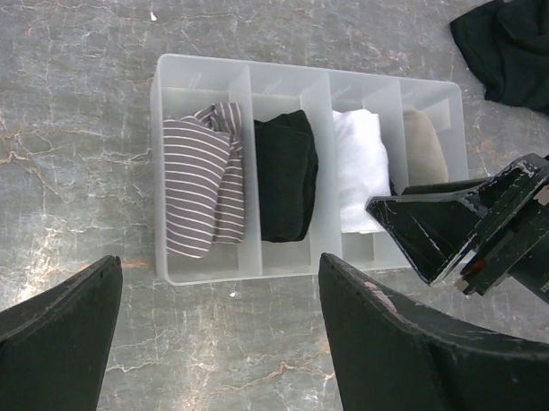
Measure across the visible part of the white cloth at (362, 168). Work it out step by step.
True size ≈ 10.2 cm
Edge pixels: (358, 110), (367, 232)
Size in pixels = √((367 − 358)² + (232 − 110)²) = 122 px
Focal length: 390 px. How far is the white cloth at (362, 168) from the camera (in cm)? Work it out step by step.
Distance from the camera = focal length × true size / size in pixels = 390 × 10.2 / 122 = 32.6 cm
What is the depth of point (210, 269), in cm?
33.8
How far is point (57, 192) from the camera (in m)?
0.308
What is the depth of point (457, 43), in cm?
44.6
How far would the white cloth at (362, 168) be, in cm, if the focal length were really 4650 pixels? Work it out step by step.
Distance from the camera = focal length × true size / size in pixels = 4650 × 10.2 / 122 = 388.8 cm
